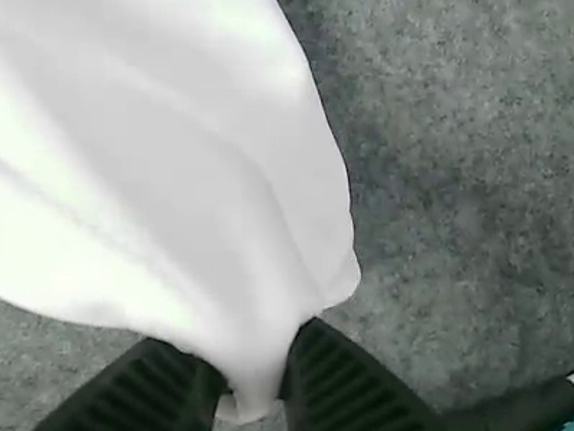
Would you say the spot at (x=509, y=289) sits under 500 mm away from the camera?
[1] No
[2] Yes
2
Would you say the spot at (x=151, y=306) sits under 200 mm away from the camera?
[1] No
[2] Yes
2
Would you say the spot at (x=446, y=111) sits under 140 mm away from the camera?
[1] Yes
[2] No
2
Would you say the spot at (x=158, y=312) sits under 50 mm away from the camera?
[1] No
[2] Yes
1
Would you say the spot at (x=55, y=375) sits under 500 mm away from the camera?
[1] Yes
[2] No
1
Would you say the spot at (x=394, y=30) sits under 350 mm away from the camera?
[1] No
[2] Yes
2
